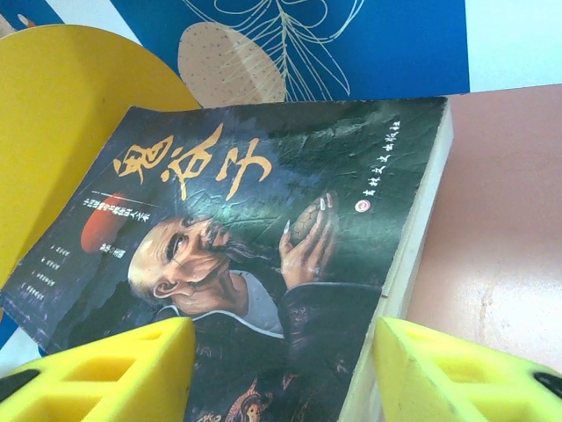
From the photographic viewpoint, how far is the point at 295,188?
14.4 cm

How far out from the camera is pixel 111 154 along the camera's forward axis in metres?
0.229

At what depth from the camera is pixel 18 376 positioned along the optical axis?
6.2 cm

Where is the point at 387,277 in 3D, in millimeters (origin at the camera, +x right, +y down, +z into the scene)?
(31, 19, 99)

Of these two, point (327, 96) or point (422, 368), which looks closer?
point (422, 368)

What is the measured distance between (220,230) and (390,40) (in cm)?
31.5

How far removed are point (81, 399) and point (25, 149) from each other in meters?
0.199

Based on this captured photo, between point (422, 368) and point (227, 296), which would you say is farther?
point (227, 296)

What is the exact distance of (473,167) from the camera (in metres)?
0.166

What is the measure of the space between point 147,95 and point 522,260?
10.26 inches

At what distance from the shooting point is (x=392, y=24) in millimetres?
345

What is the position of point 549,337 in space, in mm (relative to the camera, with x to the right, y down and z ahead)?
(88, 41, 112)

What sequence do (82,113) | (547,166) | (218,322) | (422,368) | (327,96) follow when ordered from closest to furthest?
(422,368)
(218,322)
(547,166)
(82,113)
(327,96)

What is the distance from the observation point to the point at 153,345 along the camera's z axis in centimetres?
7.3

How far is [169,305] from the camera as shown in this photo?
0.456 ft

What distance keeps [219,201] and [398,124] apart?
0.083 m

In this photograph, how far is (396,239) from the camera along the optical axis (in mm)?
104
